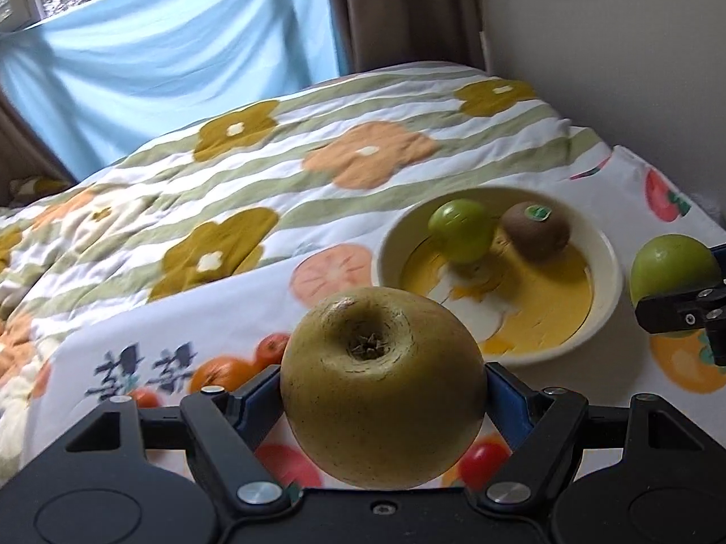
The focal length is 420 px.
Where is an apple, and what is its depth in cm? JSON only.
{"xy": [383, 378], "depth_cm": 11.1}
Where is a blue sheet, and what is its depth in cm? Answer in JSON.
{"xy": [232, 28], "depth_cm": 128.6}
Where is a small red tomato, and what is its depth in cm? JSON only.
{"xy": [270, 349], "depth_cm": 30.4}
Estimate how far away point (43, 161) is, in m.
1.22
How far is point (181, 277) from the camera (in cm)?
73.5
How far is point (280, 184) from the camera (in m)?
0.87
